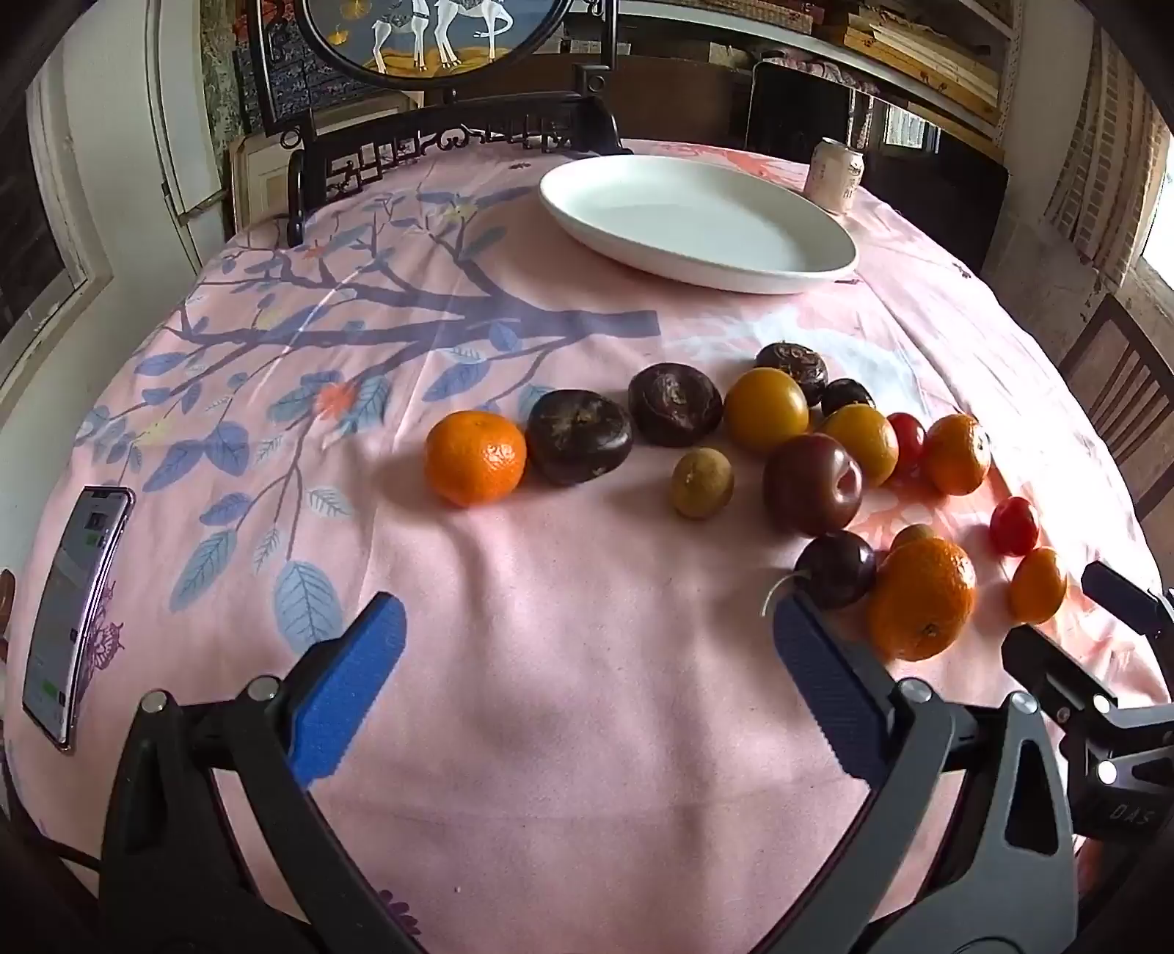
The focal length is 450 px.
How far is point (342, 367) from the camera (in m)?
0.22
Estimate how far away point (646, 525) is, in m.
0.17
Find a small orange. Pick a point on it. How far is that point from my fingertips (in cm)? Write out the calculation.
Where the fingertips would meet: at (586, 583), depth ~ 13.1 cm
Small orange: at (475, 455), depth ~ 15.1 cm
Forward = object depth - fingertip depth = 15.1 - 13.1 = 2.0 cm
Right of the fingertips ~ -3.8 cm
Down from the fingertips ~ -3.8 cm
Straight-line distance = sqrt(forward**2 + right**2 + down**2) = sqrt(2.0**2 + (-3.8)**2 + (-3.8)**2) = 5.7 cm
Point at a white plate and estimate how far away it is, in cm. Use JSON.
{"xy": [698, 223], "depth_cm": 33.2}
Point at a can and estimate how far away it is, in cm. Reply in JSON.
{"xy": [837, 166], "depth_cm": 37.7}
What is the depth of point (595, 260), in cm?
28.2
